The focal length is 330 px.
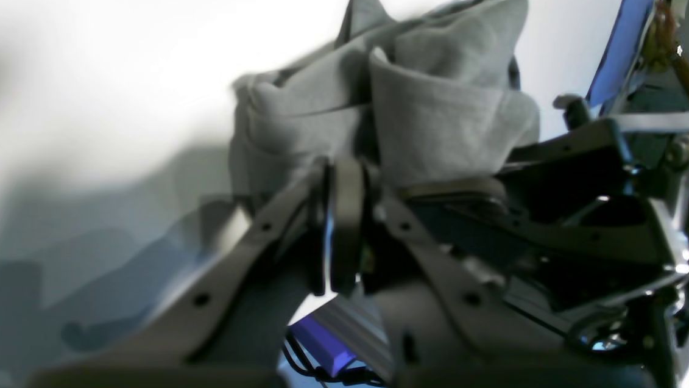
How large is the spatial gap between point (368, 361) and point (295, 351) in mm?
133

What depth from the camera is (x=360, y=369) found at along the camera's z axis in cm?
43.1

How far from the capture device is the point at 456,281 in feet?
0.232

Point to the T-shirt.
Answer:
(432, 114)

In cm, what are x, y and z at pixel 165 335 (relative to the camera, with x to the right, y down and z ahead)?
(-3.1, 2.5, 5.7)

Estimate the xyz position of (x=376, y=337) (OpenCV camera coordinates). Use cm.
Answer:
(3.8, 17.0, 39.0)

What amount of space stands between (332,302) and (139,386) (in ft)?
1.336

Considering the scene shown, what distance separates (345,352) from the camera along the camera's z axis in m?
0.431

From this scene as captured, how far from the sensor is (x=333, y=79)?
0.582 ft

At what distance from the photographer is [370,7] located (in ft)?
0.659

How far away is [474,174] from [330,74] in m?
0.093

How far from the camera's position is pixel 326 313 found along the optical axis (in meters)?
0.442

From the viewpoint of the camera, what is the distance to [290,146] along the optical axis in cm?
16.7

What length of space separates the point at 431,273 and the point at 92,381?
60mm

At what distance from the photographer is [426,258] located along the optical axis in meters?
0.077
